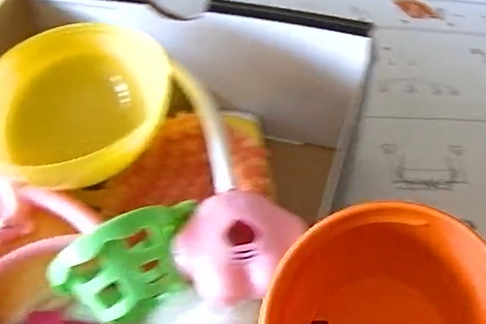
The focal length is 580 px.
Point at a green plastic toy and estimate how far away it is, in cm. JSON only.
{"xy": [124, 267], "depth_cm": 22.4}
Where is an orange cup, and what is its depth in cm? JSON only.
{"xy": [389, 298], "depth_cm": 16.4}
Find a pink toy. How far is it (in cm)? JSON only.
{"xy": [239, 244], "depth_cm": 24.2}
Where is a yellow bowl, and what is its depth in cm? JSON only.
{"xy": [66, 105], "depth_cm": 27.9}
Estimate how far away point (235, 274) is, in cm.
23.1
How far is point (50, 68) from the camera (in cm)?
27.5
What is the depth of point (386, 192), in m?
0.387
